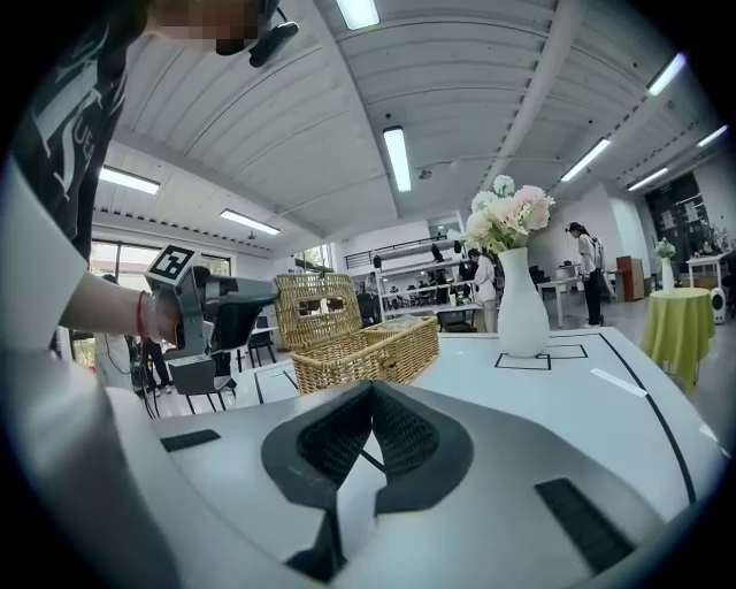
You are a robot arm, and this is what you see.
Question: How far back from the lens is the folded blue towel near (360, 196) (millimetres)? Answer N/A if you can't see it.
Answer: N/A

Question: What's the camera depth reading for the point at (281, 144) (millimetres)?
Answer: 1544 millimeters, roughly.

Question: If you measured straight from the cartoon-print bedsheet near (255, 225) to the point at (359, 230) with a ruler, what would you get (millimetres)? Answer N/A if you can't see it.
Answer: N/A

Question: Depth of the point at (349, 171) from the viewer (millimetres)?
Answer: 2313 millimeters from the camera.

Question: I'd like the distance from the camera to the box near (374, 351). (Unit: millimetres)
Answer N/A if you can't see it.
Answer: It's 231 millimeters away.

